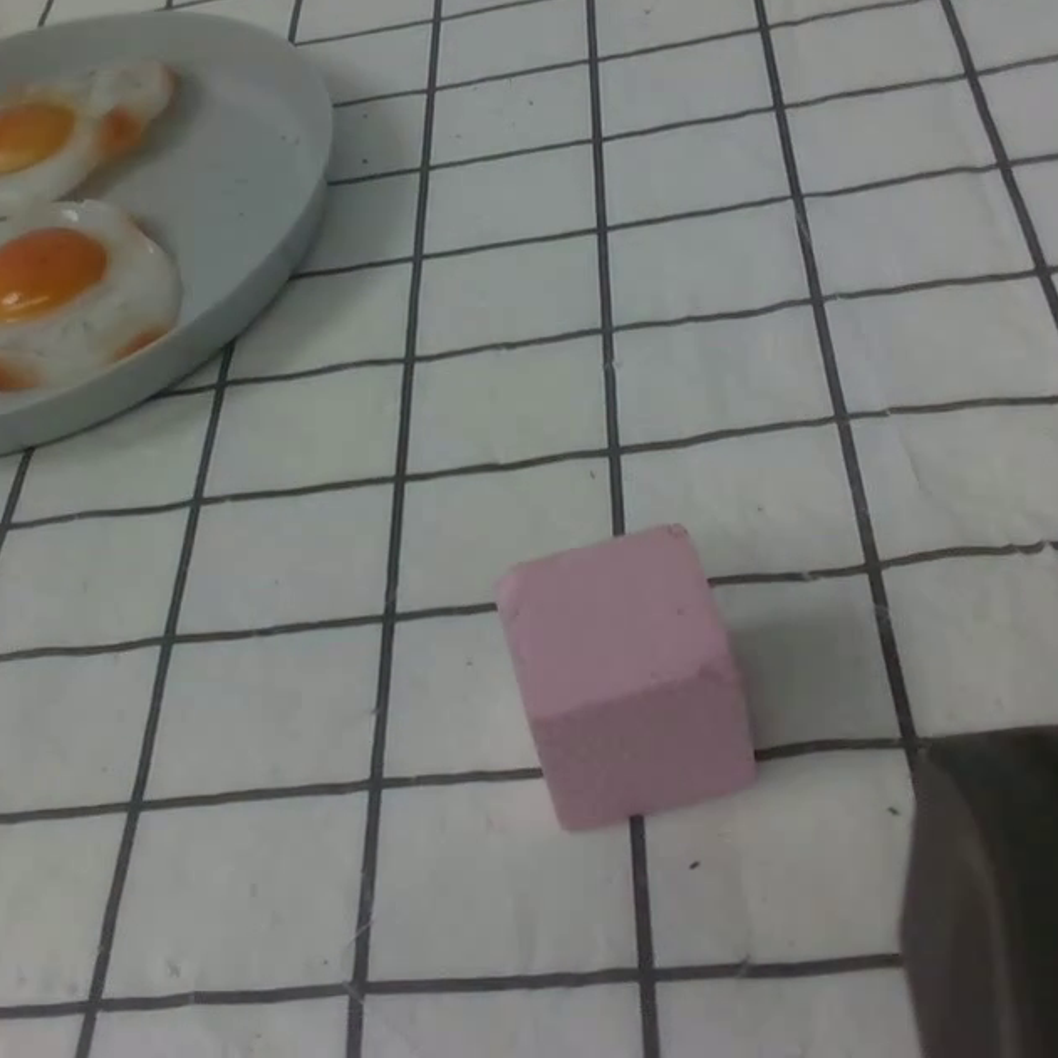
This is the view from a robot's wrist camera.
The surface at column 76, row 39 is 1.6 cm above the table.
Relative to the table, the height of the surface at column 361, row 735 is 0.0 cm.
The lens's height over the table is 23.6 cm.
